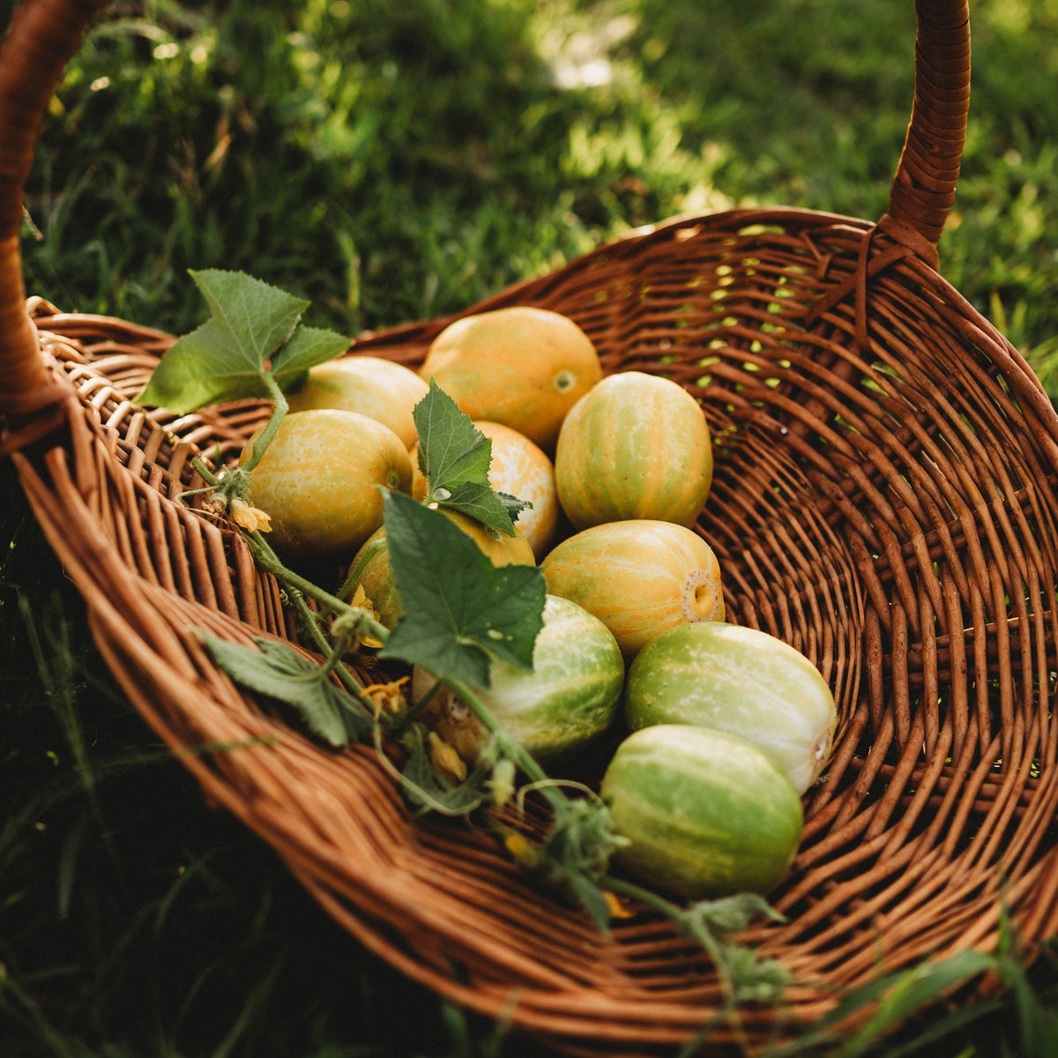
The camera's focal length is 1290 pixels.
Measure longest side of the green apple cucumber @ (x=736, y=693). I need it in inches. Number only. 3.4
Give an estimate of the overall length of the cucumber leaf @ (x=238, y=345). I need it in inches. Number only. 3.6
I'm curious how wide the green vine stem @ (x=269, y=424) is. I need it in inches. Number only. 0.2
